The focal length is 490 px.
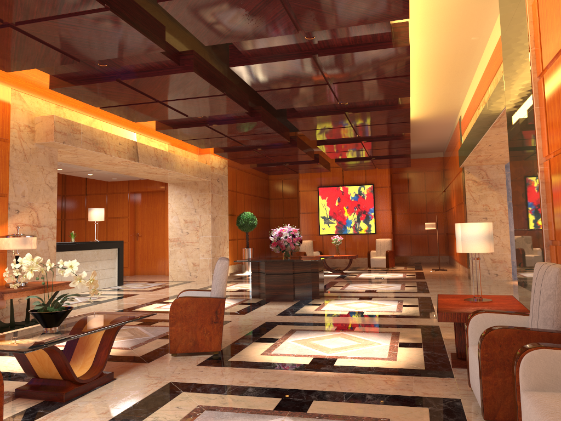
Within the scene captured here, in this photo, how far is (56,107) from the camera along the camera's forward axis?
322 inches

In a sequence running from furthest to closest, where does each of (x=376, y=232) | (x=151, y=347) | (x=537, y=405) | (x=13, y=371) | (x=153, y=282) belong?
(x=376, y=232)
(x=153, y=282)
(x=151, y=347)
(x=13, y=371)
(x=537, y=405)

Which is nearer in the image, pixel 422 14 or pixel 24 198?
pixel 422 14

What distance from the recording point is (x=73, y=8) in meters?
4.38

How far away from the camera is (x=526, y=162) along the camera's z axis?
5.19m

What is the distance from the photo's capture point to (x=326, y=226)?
17.2 m

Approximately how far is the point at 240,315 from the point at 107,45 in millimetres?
4232

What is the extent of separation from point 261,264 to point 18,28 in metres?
5.75

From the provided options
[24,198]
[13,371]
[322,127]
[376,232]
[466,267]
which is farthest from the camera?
[376,232]

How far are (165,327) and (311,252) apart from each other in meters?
10.7

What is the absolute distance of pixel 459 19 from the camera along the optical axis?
6888mm

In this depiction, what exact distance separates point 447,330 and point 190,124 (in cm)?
588

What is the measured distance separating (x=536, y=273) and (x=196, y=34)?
380 centimetres

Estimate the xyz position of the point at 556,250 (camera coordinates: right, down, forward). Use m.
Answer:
(2.55, 0.55, 4.47)

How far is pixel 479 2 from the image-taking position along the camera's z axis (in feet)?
21.0

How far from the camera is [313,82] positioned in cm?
670

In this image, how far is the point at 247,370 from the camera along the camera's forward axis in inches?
172

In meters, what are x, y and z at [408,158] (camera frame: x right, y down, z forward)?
(3.67, -0.94, 13.88)

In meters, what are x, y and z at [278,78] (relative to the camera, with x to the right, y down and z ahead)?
(-0.03, -1.51, 6.47)

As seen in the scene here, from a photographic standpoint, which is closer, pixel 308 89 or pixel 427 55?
pixel 308 89

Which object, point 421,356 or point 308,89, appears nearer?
point 421,356

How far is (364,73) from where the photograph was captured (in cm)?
636

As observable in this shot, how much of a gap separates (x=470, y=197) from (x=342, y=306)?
215 inches
